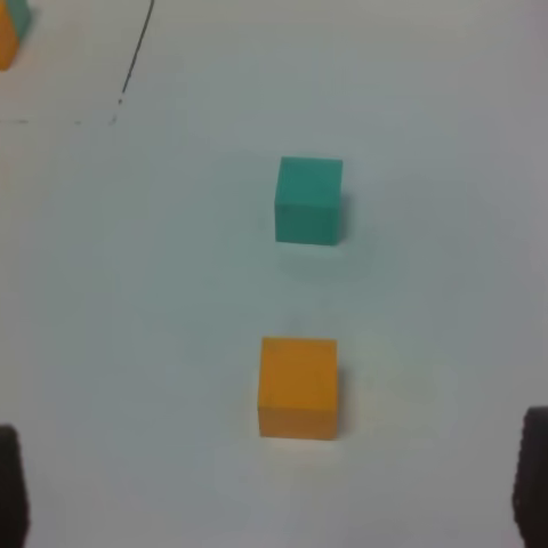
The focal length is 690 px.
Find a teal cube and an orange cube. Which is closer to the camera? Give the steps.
Teal cube: pixel (307, 200), depth ≈ 43.0 cm
Orange cube: pixel (298, 387), depth ≈ 35.4 cm
Comparison: 35.4 < 43.0
Closer: orange cube
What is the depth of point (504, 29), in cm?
59.5
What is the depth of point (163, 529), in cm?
34.8
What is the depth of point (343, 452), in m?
0.37
